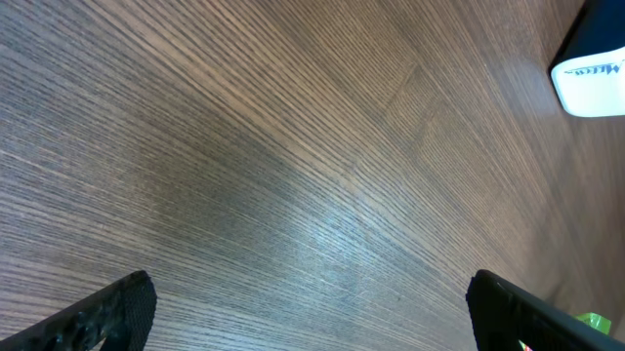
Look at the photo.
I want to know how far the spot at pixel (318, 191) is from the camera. 18.3 cm
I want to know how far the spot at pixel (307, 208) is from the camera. 18.2 cm
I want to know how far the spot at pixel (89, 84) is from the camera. 11.6 cm
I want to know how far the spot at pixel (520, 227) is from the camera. 33.9 cm
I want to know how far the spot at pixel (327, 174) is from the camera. 18.4 cm
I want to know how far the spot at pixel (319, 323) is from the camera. 20.9 cm
